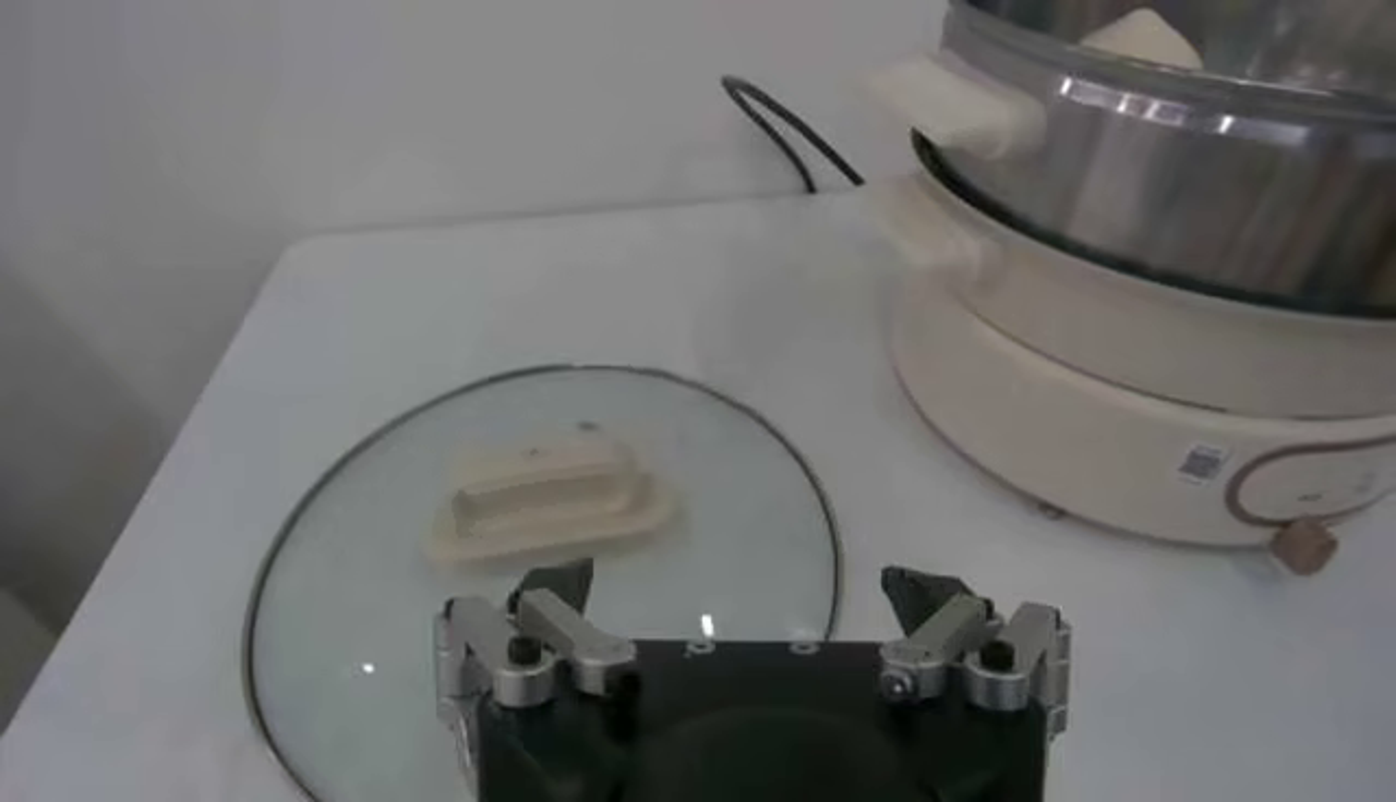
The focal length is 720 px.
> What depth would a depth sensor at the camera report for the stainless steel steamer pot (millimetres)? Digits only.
256
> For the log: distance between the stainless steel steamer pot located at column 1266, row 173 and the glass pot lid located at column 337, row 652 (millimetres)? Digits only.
423
